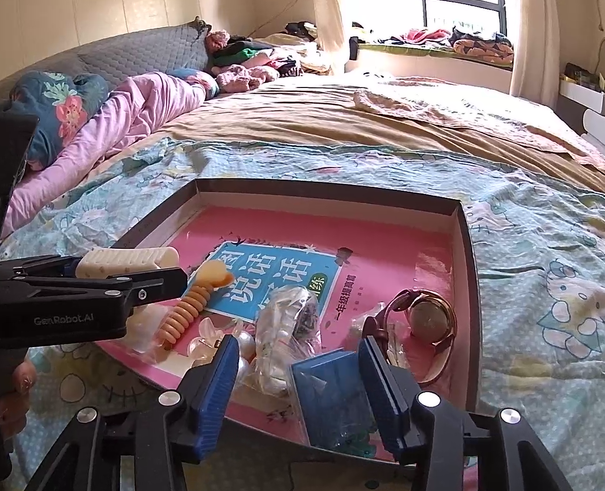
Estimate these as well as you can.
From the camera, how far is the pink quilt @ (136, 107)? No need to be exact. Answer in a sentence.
It's about 0.80 m away.
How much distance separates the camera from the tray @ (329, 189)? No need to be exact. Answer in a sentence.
It's 0.29 m away.
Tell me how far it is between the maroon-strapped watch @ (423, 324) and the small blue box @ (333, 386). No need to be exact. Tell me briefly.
About 0.08 m apart.
